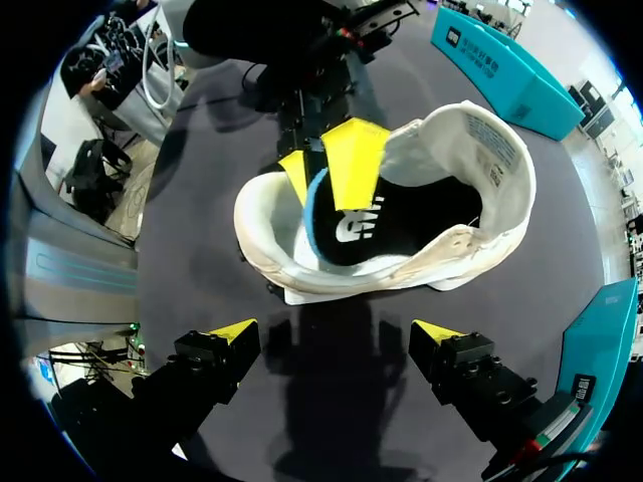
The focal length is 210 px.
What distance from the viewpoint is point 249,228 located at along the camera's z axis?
0.089 meters

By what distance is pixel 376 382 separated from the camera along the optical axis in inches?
6.92

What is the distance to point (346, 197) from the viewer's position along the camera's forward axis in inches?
3.47

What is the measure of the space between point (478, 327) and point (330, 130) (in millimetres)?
239

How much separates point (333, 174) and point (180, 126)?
0.384 m

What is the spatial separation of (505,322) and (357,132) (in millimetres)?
266

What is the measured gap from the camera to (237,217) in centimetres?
9.1

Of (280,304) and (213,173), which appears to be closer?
(280,304)

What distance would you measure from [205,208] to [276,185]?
16.7cm

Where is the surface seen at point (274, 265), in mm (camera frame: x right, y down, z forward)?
(-30, 9, 102)

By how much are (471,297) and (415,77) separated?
1.245ft

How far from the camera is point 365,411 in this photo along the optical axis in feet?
0.551

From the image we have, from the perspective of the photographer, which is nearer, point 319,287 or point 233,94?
point 319,287

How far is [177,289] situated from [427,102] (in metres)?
0.445

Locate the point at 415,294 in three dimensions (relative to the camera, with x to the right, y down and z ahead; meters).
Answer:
(0.079, 0.047, 0.195)

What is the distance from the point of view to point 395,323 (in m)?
0.189

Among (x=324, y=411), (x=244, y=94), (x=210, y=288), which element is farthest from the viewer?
(x=244, y=94)

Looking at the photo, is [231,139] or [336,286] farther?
[231,139]

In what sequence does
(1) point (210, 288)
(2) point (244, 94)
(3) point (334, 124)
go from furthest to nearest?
1. (2) point (244, 94)
2. (1) point (210, 288)
3. (3) point (334, 124)

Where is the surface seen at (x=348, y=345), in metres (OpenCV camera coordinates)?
(0.012, 0.094, 0.185)

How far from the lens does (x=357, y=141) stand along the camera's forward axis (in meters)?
0.076

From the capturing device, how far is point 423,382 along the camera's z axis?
17.3 centimetres

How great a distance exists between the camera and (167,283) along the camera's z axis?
0.199 metres
